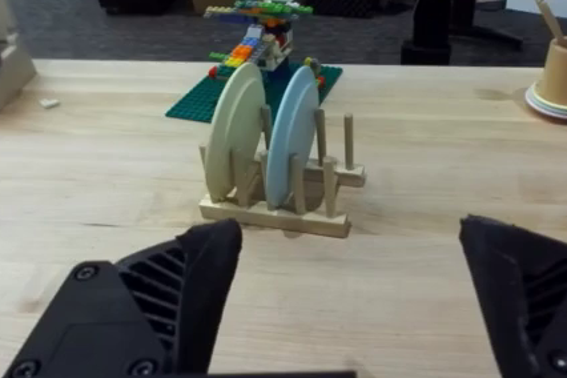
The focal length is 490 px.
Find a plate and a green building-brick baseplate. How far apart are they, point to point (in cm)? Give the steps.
Plate: at (293, 135), depth ≈ 35.6 cm
Green building-brick baseplate: at (196, 107), depth ≈ 55.8 cm
Difference in the image plane ≈ 14.5 cm
Depth difference = 55.8 − 35.6 = 20.2 cm
Straight-line distance = √(difference in the image plane² + depth difference²) = √(14.5² + 20.2²) = 24.9 cm
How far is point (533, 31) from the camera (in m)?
2.77
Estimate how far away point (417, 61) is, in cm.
148.6
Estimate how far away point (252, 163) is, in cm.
44.2
